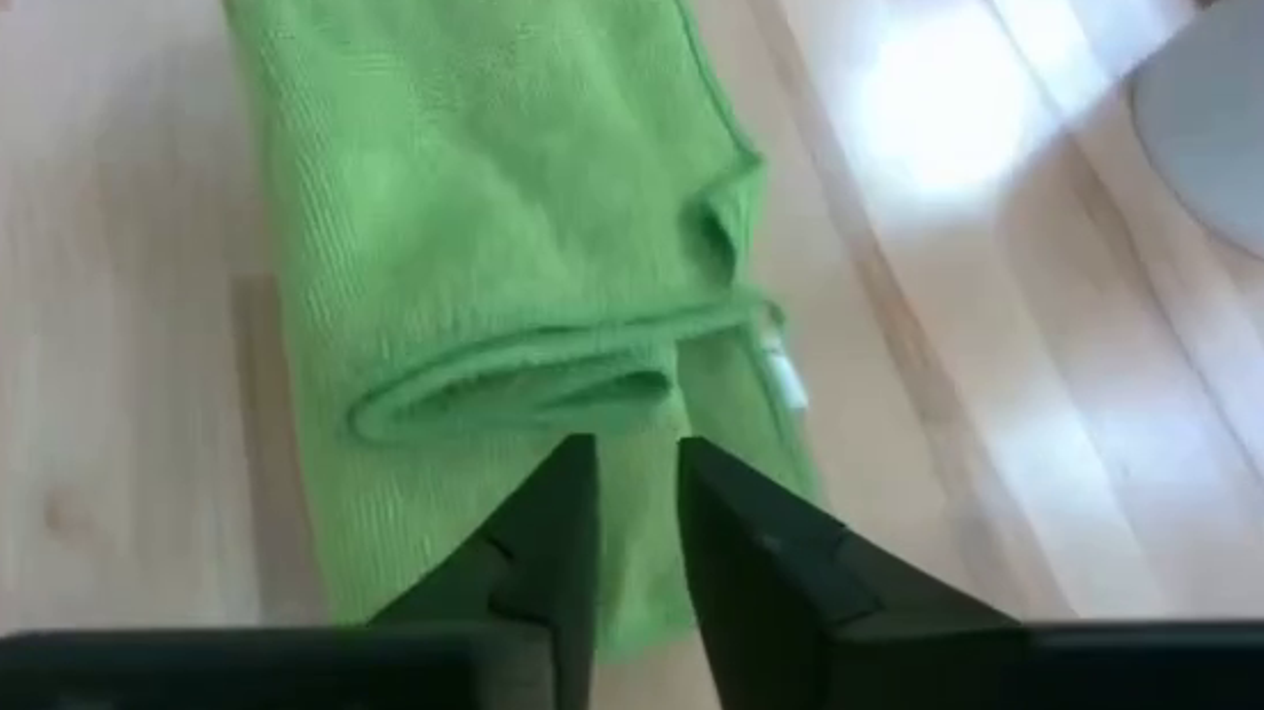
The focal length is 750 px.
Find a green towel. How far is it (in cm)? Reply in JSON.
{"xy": [484, 356], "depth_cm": 14.2}
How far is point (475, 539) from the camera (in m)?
0.07
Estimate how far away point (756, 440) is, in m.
0.18
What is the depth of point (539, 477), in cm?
9.0
